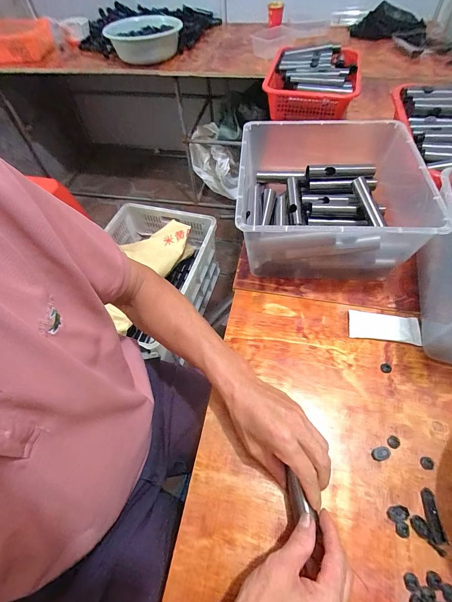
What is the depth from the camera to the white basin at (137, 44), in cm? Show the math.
Edge pixels: (102, 29), (182, 29)
True size across the view ≈ 33.0 cm
Size in pixels = 182 − 102 = 80 px
Focal length ≈ 290 px
Depth = focal length × true size ÷ size in pixels = 290 × 33.0 ÷ 80 = 119.6 cm
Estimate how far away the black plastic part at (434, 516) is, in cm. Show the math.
Edge pixels: (424, 488), (441, 544)
True size across the view ≈ 6.8 cm
Size in pixels = √((441 − 424)² + (544 − 488)²) = 59 px
Depth = focal length × true size ÷ size in pixels = 290 × 6.8 ÷ 59 = 33.4 cm
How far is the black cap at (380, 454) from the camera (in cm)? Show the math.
Edge pixels: (370, 454), (390, 454)
True size across the view ≈ 2.6 cm
Size in pixels = 390 − 370 = 20 px
Depth = focal length × true size ÷ size in pixels = 290 × 2.6 ÷ 20 = 37.7 cm
